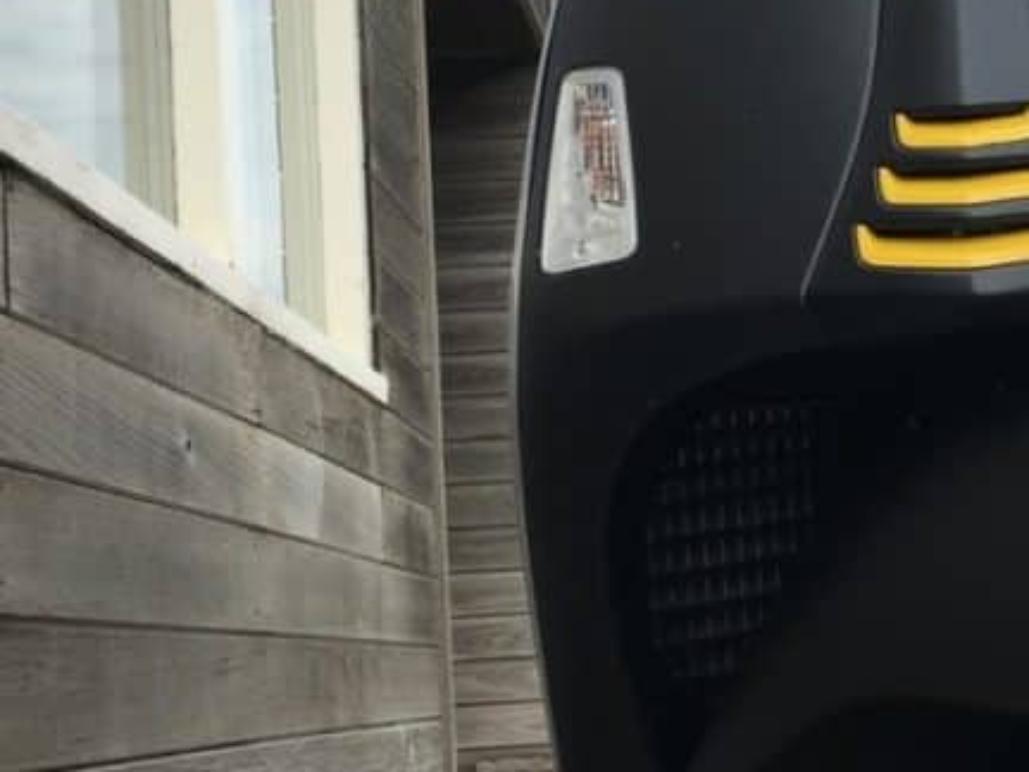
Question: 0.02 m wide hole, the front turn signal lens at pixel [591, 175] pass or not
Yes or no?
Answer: No

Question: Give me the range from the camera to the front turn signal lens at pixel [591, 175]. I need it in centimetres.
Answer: 167.4

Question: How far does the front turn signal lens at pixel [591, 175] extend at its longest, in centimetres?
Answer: 10.1

